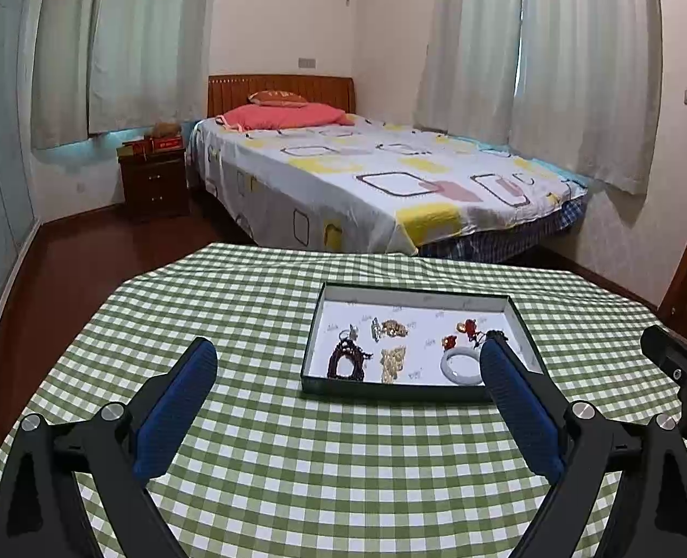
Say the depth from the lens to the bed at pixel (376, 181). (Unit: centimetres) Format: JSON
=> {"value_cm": 97.1}
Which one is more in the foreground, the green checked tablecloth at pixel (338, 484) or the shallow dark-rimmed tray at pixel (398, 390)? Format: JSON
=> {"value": "green checked tablecloth"}
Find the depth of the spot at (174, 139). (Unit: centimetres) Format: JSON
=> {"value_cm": 185.0}
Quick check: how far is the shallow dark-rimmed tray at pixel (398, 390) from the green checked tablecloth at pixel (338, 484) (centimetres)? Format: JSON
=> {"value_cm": 13.6}
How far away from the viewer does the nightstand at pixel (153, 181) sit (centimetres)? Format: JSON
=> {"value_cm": 186.2}
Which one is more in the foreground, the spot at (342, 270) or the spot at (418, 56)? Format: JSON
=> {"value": "spot at (342, 270)"}
